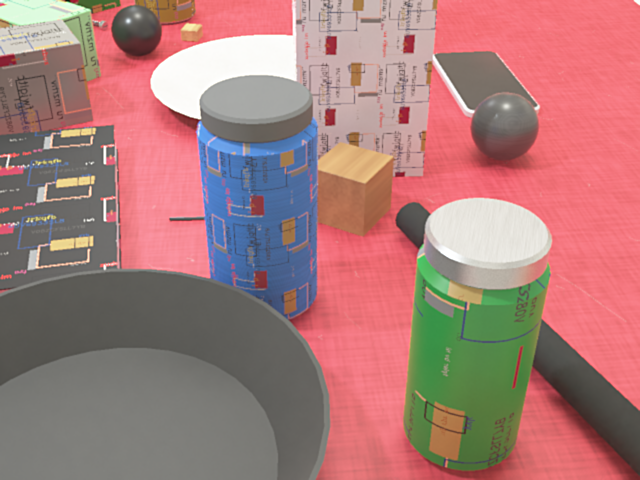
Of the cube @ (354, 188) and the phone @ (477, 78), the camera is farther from the phone.
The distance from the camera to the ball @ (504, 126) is 664 mm.
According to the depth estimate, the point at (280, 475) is 411 mm from the camera.
